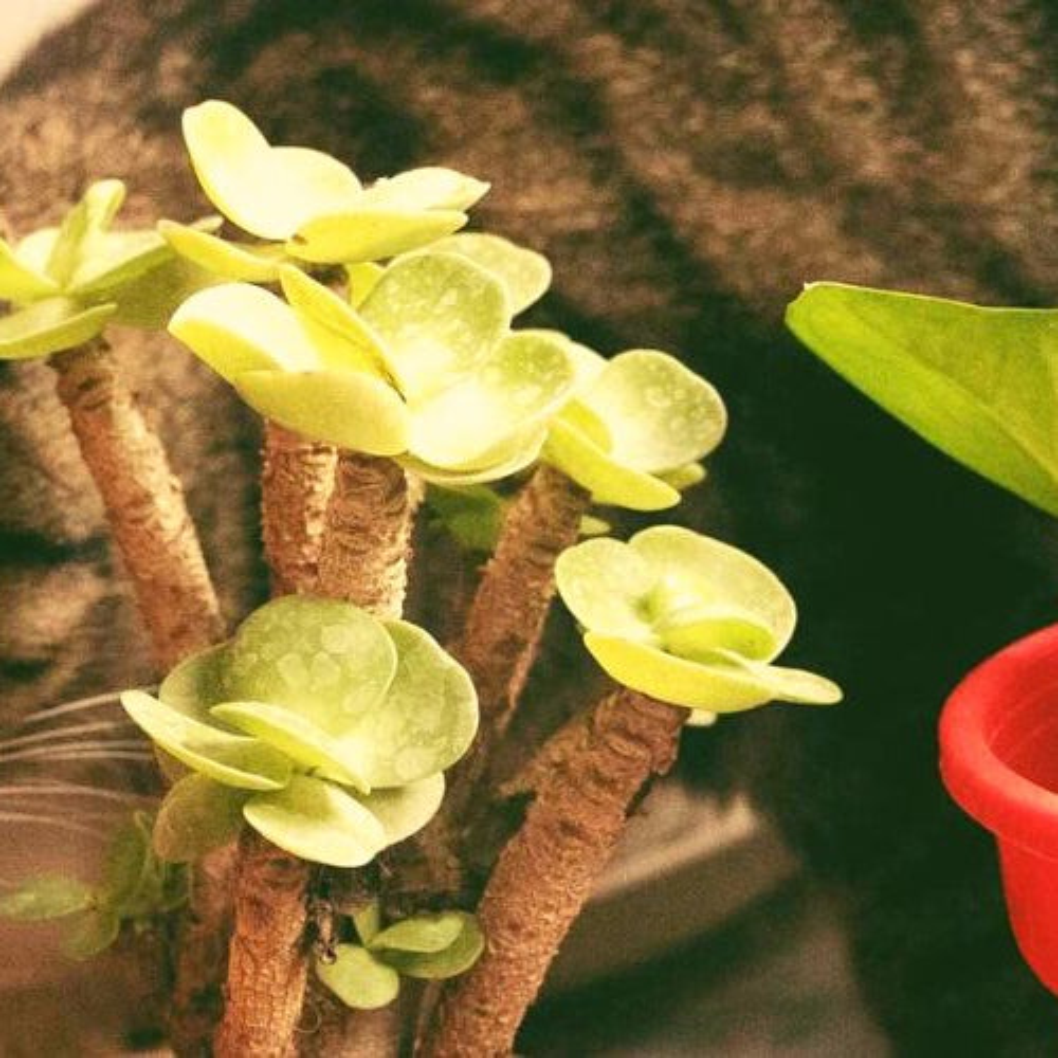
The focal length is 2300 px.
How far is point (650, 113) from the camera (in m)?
0.476
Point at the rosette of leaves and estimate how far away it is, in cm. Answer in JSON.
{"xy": [390, 367], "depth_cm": 32.9}
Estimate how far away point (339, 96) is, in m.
0.466
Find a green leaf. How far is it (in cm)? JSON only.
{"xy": [263, 174], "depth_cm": 36.7}
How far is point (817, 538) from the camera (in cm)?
50.1
